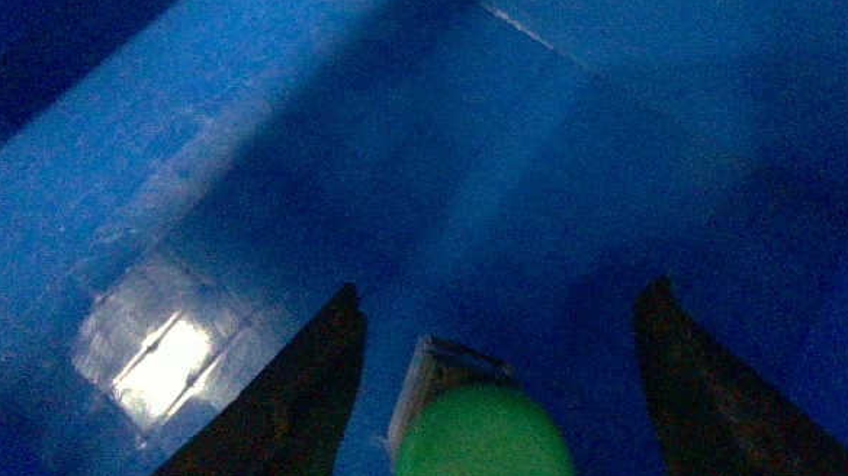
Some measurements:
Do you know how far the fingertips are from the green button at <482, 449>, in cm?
2.4 centimeters
